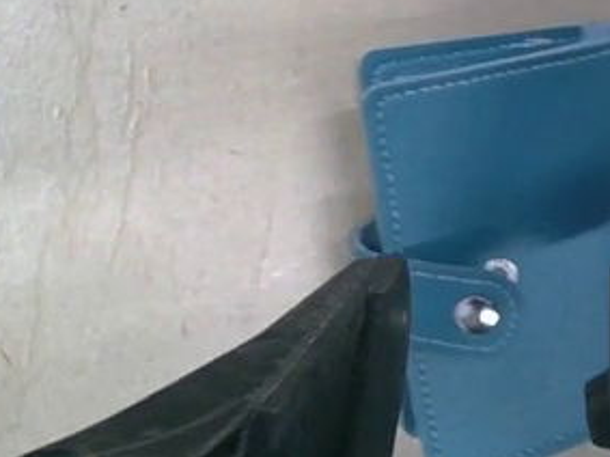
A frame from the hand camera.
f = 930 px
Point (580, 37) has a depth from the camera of 0.22 m.
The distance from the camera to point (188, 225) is 0.23 m.
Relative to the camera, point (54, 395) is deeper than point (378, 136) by 0.04 m.
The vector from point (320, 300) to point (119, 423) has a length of 0.04 m.
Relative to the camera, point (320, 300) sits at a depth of 0.12 m.
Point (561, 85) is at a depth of 0.21 m.
